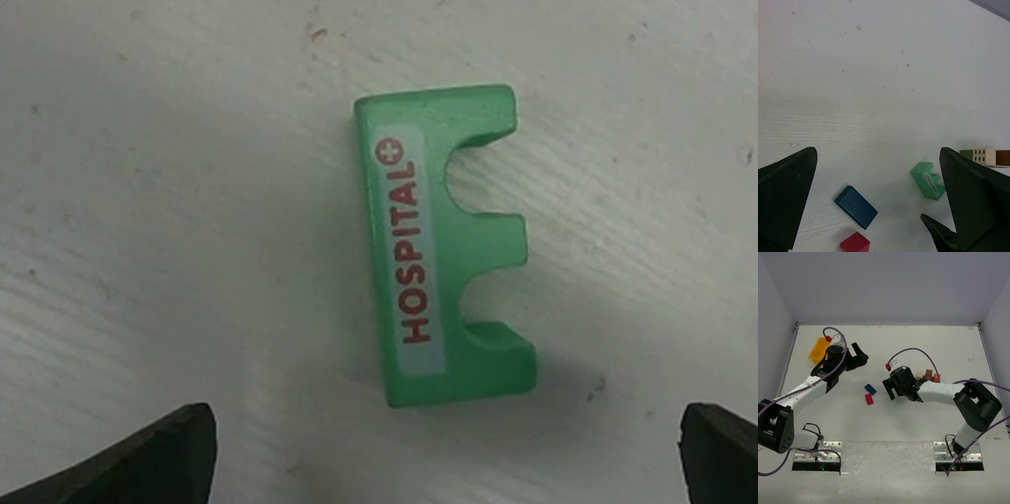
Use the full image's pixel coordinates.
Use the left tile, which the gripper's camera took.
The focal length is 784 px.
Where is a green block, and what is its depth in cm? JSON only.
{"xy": [441, 245], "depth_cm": 14.4}
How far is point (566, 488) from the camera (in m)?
0.181
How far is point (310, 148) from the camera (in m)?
0.164
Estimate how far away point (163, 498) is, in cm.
12.2
